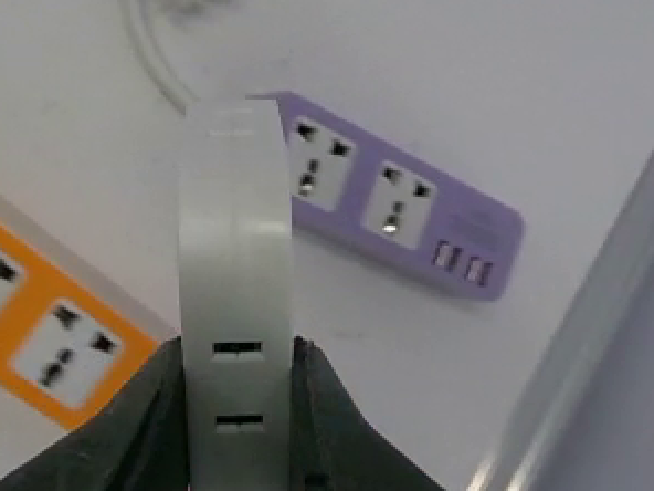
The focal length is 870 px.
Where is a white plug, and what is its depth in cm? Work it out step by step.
Position in the image: (237, 222)
Edges: (182, 307), (290, 305)
Size in the image = √((290 - 182)² + (307 - 305)²) = 108 px
True size ≈ 1.5 cm
Distance from the camera = focal length · true size / size in the image = 870 · 1.5 / 108 = 12.1 cm
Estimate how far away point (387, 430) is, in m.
0.452
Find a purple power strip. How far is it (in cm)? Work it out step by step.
Position in the image: (365, 195)
Edges: (357, 250), (405, 153)
Size in the image = √((405 - 357)² + (250 - 153)²) = 108 px
True size ≈ 5.2 cm
Distance from the camera = focal length · true size / size in the image = 870 · 5.2 / 108 = 41.9 cm
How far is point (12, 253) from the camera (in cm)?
33.1
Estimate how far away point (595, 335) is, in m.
0.522
